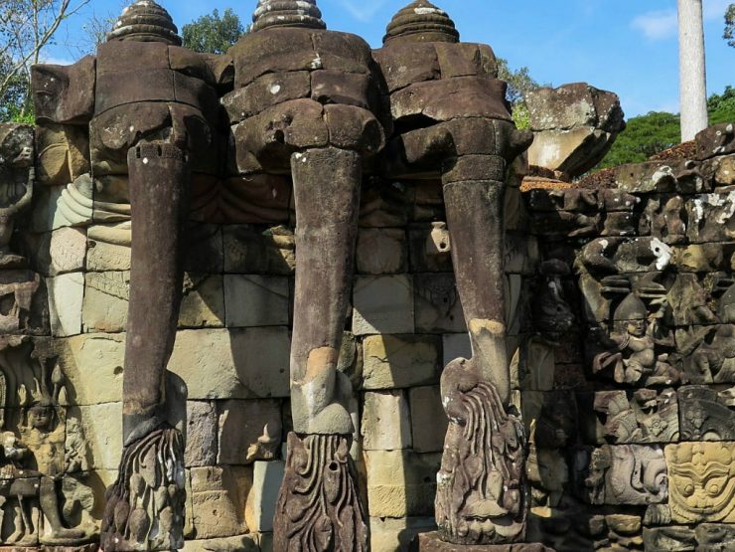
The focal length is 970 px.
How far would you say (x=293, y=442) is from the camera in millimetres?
5817

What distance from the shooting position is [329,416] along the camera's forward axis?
228 inches

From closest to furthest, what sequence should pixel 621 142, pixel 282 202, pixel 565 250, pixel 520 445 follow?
pixel 520 445
pixel 282 202
pixel 565 250
pixel 621 142

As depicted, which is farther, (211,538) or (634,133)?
(634,133)

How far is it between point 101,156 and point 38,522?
2.66 meters

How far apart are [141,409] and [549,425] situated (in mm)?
3592

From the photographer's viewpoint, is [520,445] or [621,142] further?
[621,142]

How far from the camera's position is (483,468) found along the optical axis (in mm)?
5904

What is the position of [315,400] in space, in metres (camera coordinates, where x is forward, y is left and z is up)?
(5.81, 0.31, -0.74)

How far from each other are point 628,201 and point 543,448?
2.24m

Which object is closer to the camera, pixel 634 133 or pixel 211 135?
pixel 211 135

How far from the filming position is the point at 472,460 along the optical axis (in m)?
5.93

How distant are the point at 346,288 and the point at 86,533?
8.73 feet

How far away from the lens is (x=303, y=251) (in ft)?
19.8

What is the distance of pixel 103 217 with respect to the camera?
6.96 meters

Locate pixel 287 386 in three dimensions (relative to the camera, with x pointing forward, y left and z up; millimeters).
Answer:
(7135, 587, -810)

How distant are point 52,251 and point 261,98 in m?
1.99

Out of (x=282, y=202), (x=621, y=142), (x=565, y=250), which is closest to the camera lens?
(x=282, y=202)

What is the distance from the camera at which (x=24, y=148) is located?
276 inches

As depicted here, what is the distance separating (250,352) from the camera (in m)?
7.08

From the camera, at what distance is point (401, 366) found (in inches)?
287

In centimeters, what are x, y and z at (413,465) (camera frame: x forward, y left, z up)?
(723, -34, -141)

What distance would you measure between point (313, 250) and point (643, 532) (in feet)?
13.3
